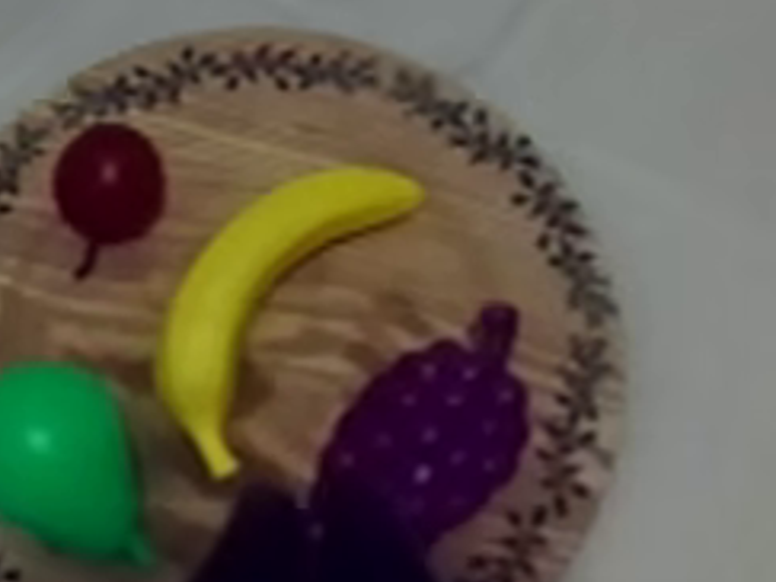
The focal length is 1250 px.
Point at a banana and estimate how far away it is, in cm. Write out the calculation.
Position in the image: (269, 267)
Edges: (175, 423), (350, 166)
Span in pixels = sqrt((350 - 175)^2 + (423 - 166)^2) = 311 px
Actual span: about 12.6 cm
Distance from the camera = focal length * actual span / span in pixels = 1250 * 12.6 / 311 = 50.6 cm
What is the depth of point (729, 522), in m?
0.49
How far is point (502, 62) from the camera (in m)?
0.57
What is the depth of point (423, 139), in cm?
54.5
